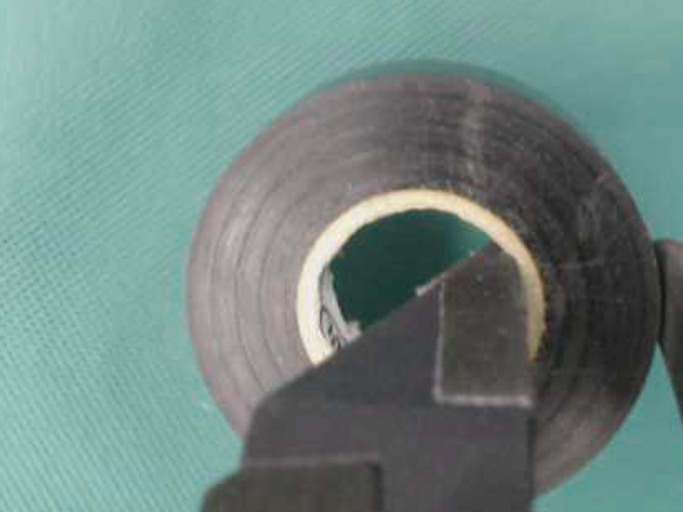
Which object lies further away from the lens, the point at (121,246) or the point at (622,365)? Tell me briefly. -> The point at (121,246) is farther.
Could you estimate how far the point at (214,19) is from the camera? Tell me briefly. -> Approximately 18.3 cm.
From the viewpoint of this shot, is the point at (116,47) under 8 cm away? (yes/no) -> no
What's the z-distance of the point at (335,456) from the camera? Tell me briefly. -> The point at (335,456) sits about 8.0 cm away.
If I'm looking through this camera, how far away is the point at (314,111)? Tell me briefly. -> Somewhere near 15.1 cm.
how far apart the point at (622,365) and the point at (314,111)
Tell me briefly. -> About 5.7 cm apart.
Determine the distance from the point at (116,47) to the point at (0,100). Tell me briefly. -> Estimated: 2.1 cm.
